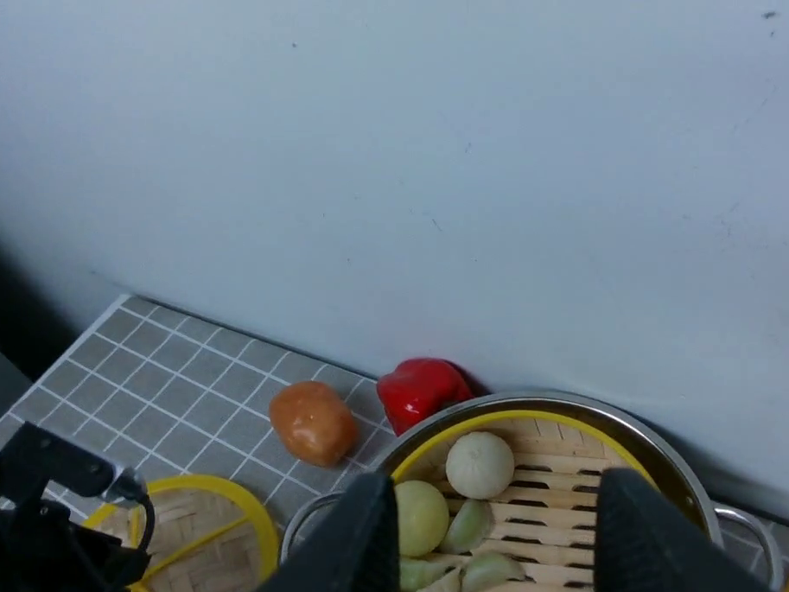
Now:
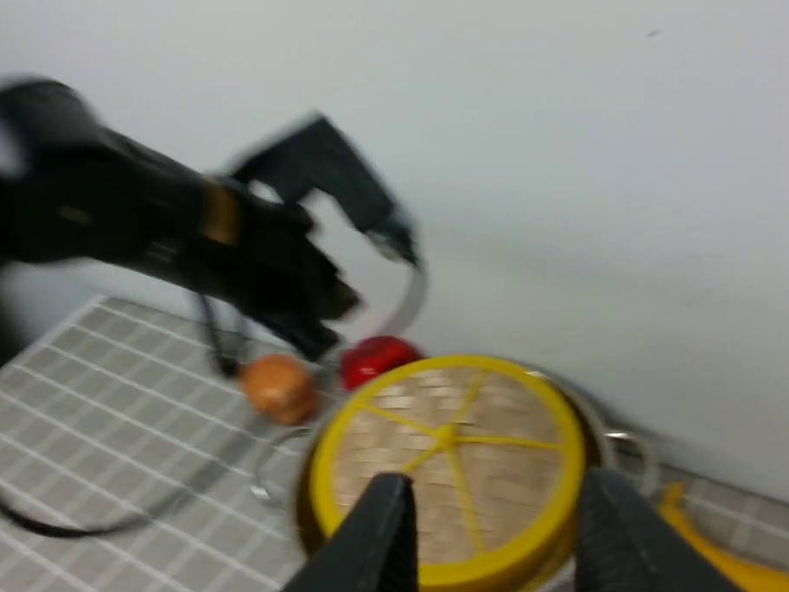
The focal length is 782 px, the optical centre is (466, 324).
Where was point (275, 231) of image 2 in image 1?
moved
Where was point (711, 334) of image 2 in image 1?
out of view
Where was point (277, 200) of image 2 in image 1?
moved
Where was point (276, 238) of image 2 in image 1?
moved
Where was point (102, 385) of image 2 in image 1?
[126, 407]
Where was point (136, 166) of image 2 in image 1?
moved
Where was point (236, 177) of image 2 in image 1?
moved
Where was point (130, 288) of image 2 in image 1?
[149, 289]
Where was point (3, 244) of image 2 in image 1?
moved
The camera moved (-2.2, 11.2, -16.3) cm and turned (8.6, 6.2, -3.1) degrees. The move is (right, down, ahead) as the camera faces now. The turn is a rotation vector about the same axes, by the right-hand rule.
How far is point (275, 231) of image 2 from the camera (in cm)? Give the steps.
Same point in image 1: it moved, so can't triangulate
Depth by eye ~ 43.5 cm
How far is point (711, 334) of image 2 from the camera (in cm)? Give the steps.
Same point in image 1: out of view, so can't triangulate
Depth by eye ~ 60.5 cm
